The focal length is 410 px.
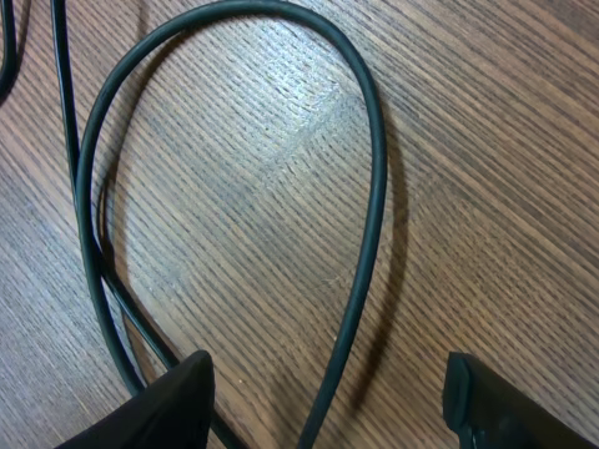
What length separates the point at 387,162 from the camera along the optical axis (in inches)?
4.27

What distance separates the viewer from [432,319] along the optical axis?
106 mm

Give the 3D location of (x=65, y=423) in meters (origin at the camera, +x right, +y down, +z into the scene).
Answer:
(-0.079, 0.068, 0.144)

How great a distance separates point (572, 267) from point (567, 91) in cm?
4.5

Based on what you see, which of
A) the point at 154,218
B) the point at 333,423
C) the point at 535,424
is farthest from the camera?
the point at 154,218

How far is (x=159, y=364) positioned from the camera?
133 millimetres

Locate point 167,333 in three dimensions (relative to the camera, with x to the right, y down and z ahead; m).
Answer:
(-0.041, 0.035, 0.132)

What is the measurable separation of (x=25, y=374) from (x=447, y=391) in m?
0.14

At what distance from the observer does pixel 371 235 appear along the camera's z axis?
0.11 metres

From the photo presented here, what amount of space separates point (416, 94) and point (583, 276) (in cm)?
6.4

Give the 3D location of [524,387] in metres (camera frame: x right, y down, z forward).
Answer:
(0.058, 0.042, 0.098)

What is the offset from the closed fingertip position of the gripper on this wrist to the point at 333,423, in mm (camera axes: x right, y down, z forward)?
(2, 22, 20)

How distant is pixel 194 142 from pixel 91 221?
4.4 centimetres

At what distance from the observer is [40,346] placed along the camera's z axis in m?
0.15

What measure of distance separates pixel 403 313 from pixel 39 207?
5.11 inches

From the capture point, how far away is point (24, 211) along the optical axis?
152 millimetres

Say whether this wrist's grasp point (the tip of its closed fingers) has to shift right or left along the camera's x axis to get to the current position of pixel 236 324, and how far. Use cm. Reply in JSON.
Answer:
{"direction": "left", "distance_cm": 2.7}

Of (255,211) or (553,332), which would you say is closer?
(553,332)

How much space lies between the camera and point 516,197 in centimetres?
10.0

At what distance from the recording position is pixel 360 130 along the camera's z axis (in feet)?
0.37

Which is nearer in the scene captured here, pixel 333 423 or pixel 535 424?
pixel 535 424

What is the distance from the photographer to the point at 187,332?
13.0cm

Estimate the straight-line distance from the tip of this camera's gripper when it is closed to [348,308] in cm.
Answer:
1.9

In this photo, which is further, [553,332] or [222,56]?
[222,56]

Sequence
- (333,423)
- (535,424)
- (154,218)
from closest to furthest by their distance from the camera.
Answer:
(535,424) < (333,423) < (154,218)

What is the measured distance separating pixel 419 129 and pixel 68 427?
0.15 metres

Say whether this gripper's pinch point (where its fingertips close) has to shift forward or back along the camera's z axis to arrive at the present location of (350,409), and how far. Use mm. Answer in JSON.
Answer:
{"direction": "forward", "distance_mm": 18}
